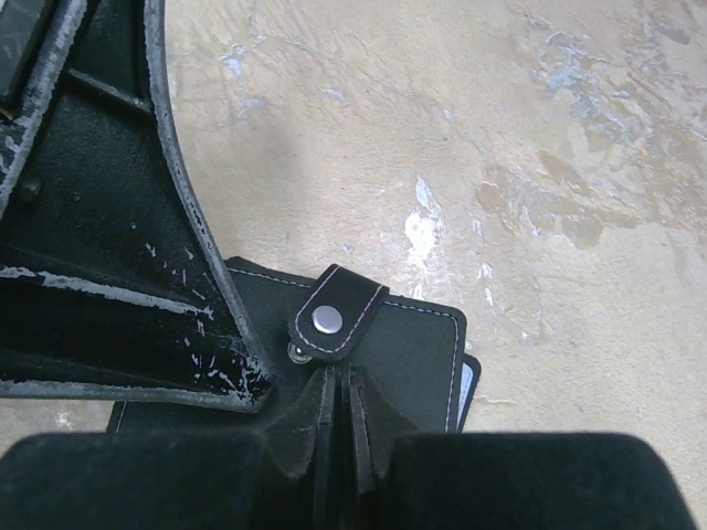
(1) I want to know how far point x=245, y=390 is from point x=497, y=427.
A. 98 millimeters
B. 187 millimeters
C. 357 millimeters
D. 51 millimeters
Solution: A.
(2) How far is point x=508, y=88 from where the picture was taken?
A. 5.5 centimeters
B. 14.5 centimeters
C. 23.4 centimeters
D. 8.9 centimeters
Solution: C.
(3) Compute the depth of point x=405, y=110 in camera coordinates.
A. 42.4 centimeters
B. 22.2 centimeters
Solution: B.
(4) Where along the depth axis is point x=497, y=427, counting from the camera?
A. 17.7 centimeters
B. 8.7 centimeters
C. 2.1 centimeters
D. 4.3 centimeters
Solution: A.
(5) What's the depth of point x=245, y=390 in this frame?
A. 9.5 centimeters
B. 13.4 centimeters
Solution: B.
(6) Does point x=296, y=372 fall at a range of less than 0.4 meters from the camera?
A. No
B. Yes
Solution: B.
